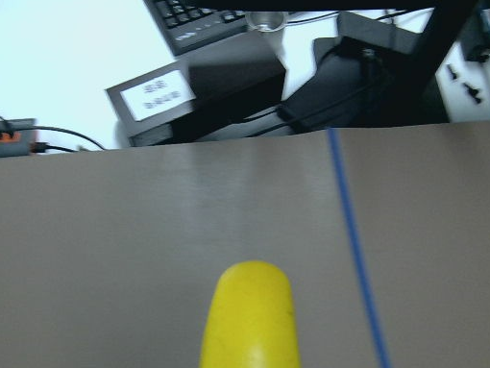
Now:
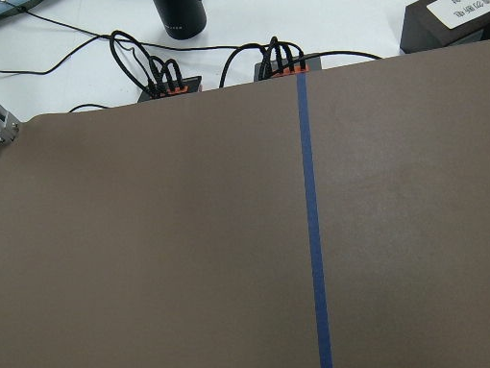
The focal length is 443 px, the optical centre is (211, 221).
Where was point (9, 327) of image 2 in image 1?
out of view
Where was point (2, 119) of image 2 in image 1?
out of view
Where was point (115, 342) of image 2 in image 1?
out of view
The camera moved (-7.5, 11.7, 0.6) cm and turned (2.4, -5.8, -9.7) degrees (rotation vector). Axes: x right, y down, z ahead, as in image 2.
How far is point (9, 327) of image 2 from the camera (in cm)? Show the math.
In image 1: out of view, so can't triangulate
Depth ~ 47.3 cm
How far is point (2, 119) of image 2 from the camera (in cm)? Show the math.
In image 1: out of view, so can't triangulate
Depth ~ 56.2 cm
